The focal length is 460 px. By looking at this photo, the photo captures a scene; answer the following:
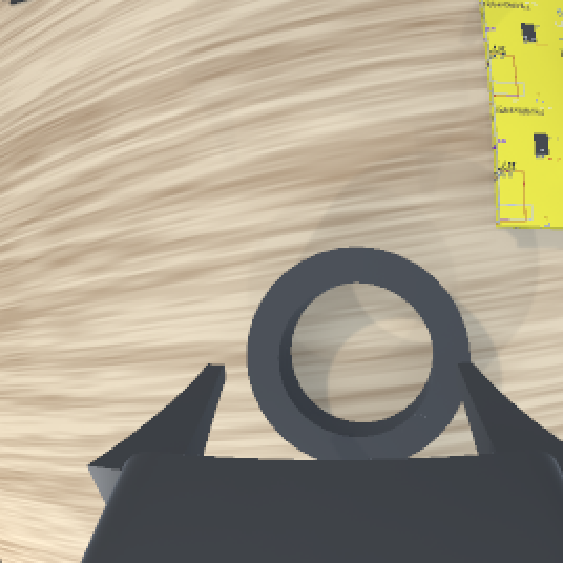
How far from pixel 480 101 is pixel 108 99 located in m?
0.235

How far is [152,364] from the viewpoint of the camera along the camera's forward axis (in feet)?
0.896

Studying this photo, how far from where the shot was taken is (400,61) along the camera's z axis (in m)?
0.229

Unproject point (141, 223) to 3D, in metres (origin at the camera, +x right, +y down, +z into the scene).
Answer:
(-0.086, -0.035, 0.274)

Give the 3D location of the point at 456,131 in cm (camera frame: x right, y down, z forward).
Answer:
(9.1, -8.0, 22.2)

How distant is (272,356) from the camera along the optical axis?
22.6cm

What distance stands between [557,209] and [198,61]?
225 millimetres

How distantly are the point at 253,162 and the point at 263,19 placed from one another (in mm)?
93

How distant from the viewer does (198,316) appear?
0.263 meters

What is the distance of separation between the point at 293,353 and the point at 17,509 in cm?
29.2

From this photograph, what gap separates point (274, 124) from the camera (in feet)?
0.819

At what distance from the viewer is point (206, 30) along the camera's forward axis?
262mm

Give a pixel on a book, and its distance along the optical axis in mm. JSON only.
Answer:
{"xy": [547, 68], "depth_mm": 195}

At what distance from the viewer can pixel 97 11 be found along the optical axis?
11.35 inches

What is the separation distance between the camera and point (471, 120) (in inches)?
8.64
